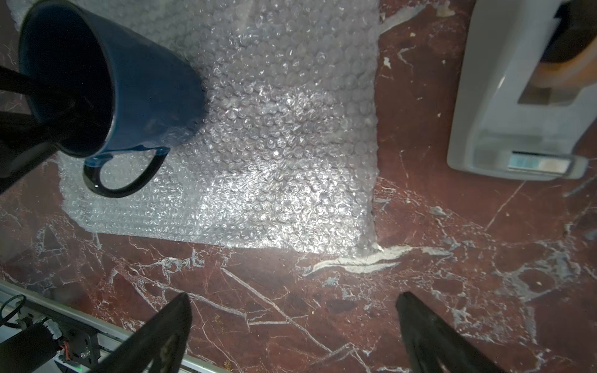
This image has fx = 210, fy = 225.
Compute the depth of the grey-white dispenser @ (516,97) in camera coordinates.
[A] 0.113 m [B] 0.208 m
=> [A] 0.113 m
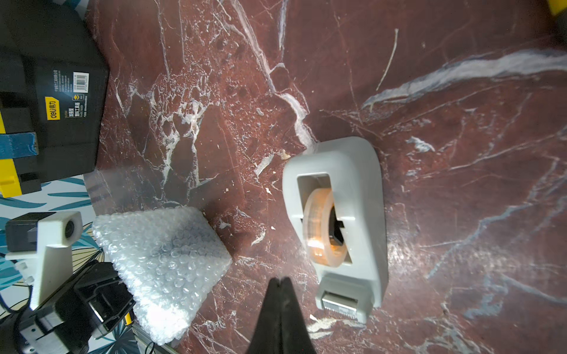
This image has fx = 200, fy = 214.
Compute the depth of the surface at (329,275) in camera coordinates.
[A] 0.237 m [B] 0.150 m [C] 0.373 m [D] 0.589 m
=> [B] 0.150 m
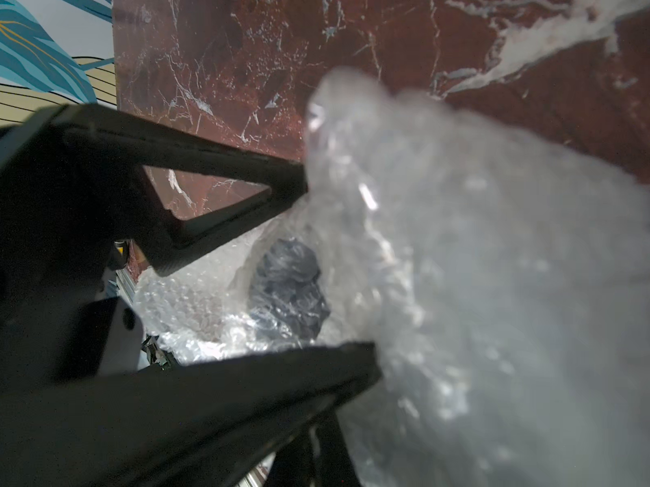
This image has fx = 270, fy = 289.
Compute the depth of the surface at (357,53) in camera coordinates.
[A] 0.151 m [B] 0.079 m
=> [A] 0.151 m
